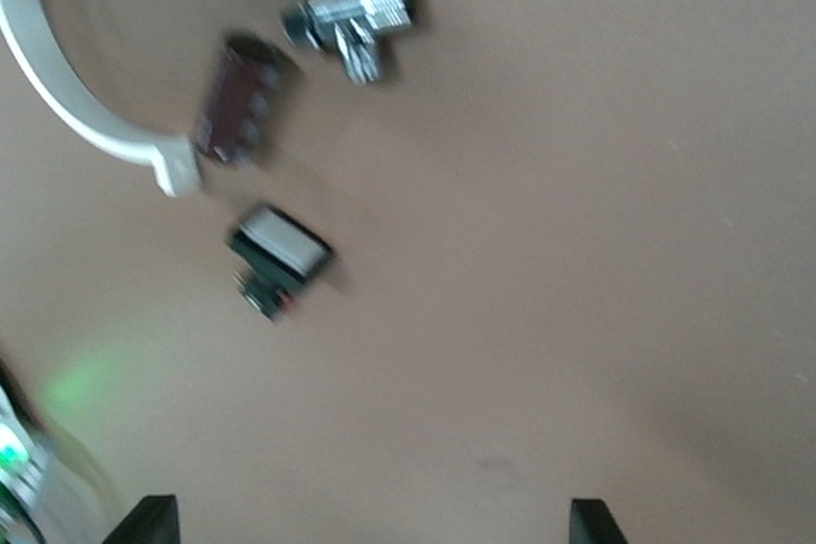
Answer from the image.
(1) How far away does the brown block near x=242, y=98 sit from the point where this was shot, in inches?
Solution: 12.7 inches.
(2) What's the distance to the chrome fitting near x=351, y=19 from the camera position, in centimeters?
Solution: 28.4 centimeters.
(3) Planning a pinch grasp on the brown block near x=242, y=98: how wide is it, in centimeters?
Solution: 3.0 centimeters.
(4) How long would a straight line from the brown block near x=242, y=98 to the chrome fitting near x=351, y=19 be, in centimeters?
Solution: 7.2 centimeters.
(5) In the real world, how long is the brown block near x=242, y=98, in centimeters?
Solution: 6.5 centimeters.
